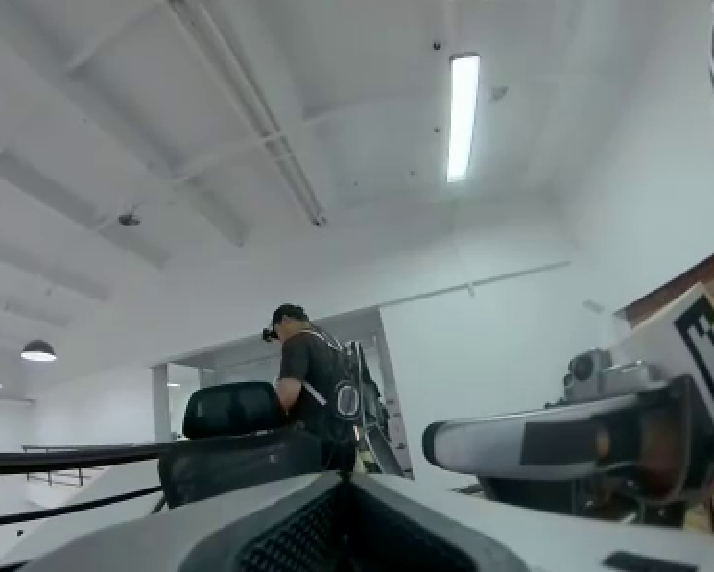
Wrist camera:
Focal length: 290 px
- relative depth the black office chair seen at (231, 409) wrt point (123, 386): -9.1 ft
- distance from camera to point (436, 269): 10.7 ft
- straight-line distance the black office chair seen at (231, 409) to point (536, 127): 11.8 ft
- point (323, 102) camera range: 7.9 ft
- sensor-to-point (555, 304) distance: 9.5 ft
